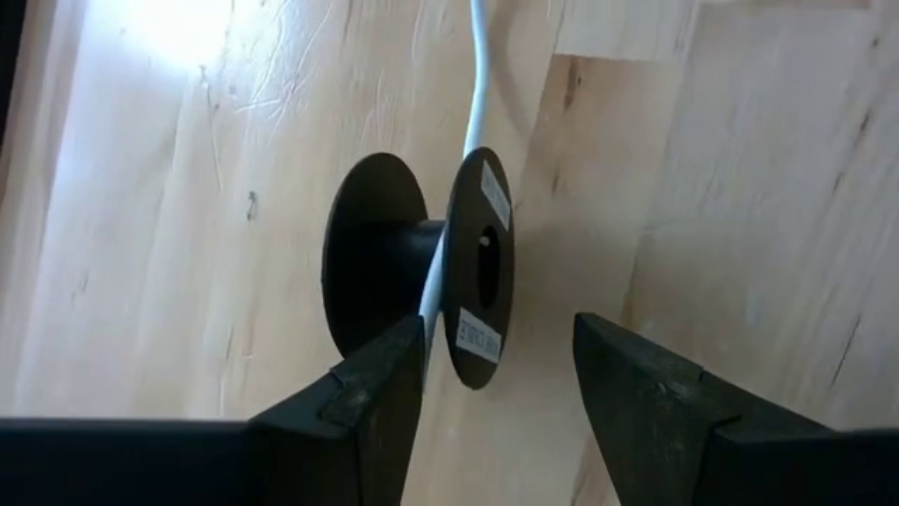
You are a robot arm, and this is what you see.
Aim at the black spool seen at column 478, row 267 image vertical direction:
Up.
